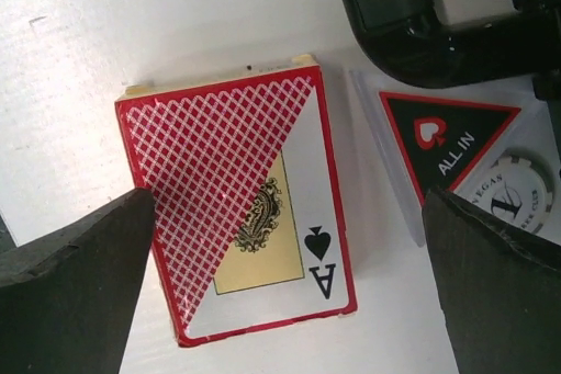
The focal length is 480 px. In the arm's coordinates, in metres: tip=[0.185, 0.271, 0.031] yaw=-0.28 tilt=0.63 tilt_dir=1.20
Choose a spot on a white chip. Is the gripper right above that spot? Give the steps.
White chip: at (514, 192)
Where the gripper would land: (288, 192)
Error right in the image ≈ 0.090 m
Error up in the image ≈ -0.012 m
Image right, in the arm's axes = (cos(yaw), sin(yaw)) = (cos(-0.28), sin(-0.28)) = (0.961, -0.276)
Image up, in the arm's axes = (-sin(yaw), cos(yaw)) = (0.276, 0.961)
Move = error right * image right + error up * image up = 0.090 * (0.961, -0.276) + (-0.012) * (0.276, 0.961) = (0.083, -0.036) m
Goal = tip + move = (0.185, 0.271) + (0.083, -0.036) = (0.268, 0.235) m
Length of the move = sqrt(0.083^2 + (-0.036)^2) = 0.090 m
Lined up (within 0.02 m)? 0.090 >= 0.02, so no
